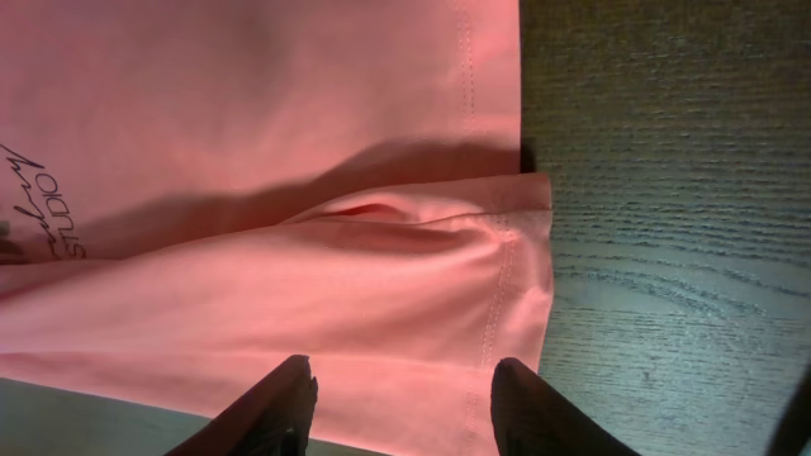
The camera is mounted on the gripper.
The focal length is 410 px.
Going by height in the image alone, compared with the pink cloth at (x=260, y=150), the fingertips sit lower.
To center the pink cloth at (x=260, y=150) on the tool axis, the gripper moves 54 mm to the left and 33 mm up.
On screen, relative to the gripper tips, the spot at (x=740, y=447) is lower.
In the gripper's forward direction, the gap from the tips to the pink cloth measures 82 mm.
